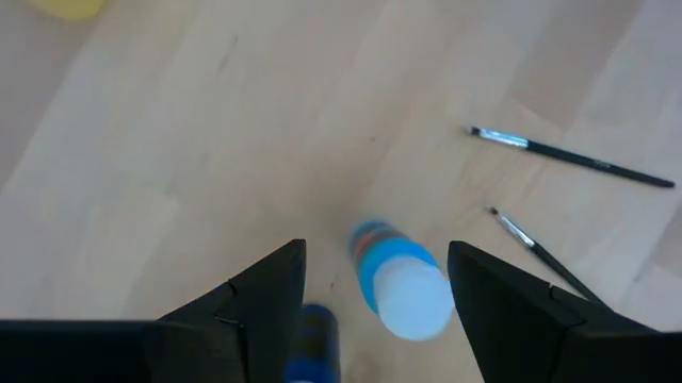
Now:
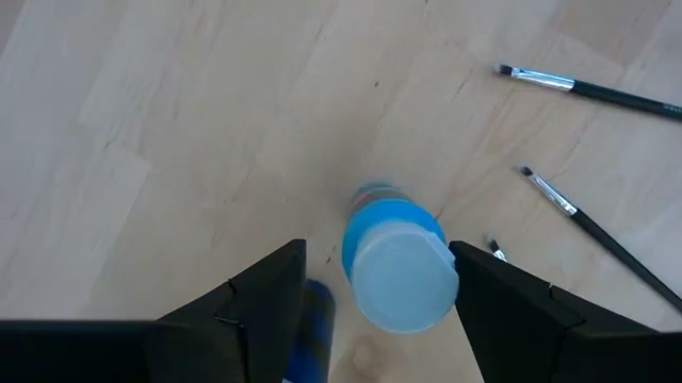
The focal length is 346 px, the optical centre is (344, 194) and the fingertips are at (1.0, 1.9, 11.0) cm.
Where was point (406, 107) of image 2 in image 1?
[397, 159]
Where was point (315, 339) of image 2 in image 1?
[326, 353]
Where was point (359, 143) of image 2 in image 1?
[359, 187]
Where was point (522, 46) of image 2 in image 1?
[488, 113]
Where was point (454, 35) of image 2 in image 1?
[435, 103]
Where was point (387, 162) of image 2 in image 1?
[382, 203]
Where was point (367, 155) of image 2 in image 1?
[365, 198]
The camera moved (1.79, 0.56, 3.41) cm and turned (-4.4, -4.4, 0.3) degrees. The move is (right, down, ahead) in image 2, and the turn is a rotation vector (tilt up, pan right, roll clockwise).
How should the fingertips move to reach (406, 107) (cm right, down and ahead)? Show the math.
Match in image 1: (397, 159)
Lens distortion: small
Without the rotation = (397, 159) rotated by (4.4, 4.4, -0.3) degrees = (425, 131)
Shift in y = 131 - 107 = 24 px
Pixels from centre = 131 - 194 = -63 px
Depth = (focal length * move down - pixels from centre * move ahead) / shift = (346 * 0.56 - (-63) * 3.41) / 24 = (193.76 - (-214.83)) / 24 = 408.59 / 24 = 17.0 cm
Right of the camera = (x - centre x) * depth / focal length = (406 - 344) * 17.0 / 346 = 3.0 cm
Down from the camera = (y - centre y) * depth / focal length = (107 - 194) * 17.0 / 346 = -4.3 cm
From the fingertips = (right, down, depth) - fingertips = (3.0, -4.3, 17.0) - (1.0, 1.9, 11.0) = (2.0, -6.2, 6.0) cm
Between the fingers? no
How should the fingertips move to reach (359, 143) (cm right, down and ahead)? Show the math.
Match in image 1: (359, 187)
Lens distortion: small
Without the rotation = (359, 187) rotated by (4.4, 4.4, -0.3) degrees = (386, 160)
Shift in x = 386 - 359 = 27 px
Pixels from centre = 386 - 344 = 42 px
Depth = (focal length * move right - pixels from centre * move ahead) / shift = (346 * 1.79 - 42 * 3.41) / 27 = (619.34 - 143.22) / 27 = 476.12 / 27 = 17.6 cm
Right of the camera = (x - centre x) * depth / focal length = (359 - 344) * 17.6 / 346 = 0.8 cm
Down from the camera = (y - centre y) * depth / focal length = (143 - 194) * 17.6 / 346 = -2.6 cm
From the fingertips = (right, down, depth) - fingertips = (0.8, -2.6, 17.6) - (1.0, 1.9, 11.0) = (-0.2, -4.5, 6.6) cm
Between the fingers? no
